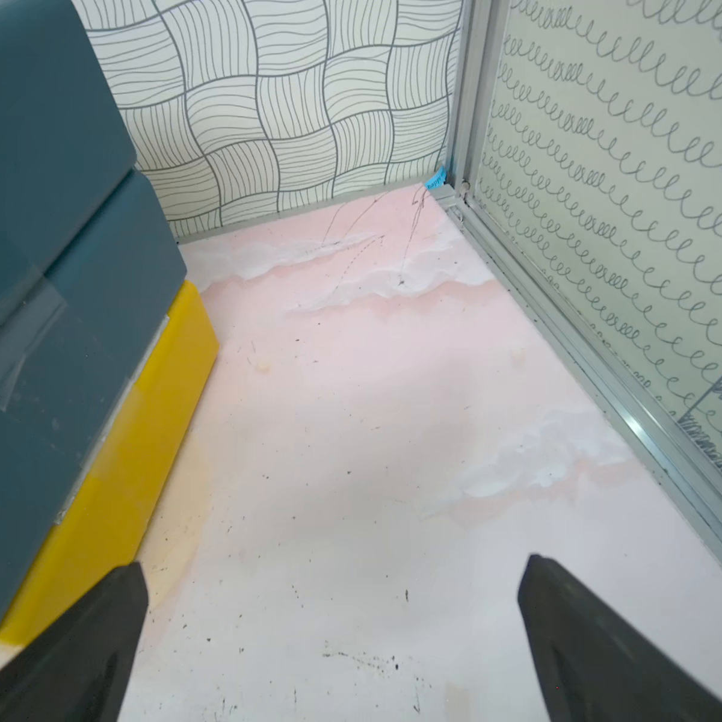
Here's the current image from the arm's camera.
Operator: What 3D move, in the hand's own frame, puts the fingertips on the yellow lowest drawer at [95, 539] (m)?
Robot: 0.127 m to the left, 0.092 m down, 0.088 m forward
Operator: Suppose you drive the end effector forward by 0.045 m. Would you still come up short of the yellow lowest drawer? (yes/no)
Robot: yes
